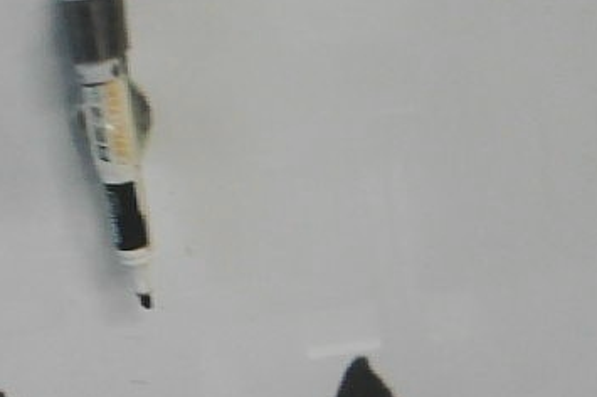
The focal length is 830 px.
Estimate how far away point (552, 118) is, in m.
0.331
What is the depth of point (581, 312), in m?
0.380
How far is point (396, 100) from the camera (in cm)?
32.0
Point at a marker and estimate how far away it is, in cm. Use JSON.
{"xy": [95, 12], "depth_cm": 26.9}
